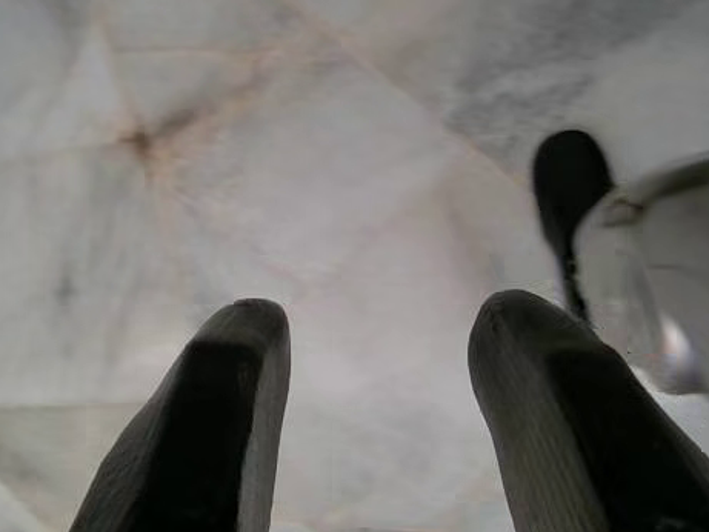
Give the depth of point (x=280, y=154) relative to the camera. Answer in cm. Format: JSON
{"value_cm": 68.9}
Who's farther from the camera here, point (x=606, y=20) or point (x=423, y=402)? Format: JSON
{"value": "point (x=423, y=402)"}
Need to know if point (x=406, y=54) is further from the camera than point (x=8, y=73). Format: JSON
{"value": false}
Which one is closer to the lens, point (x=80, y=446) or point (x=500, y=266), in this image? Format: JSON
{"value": "point (x=500, y=266)"}
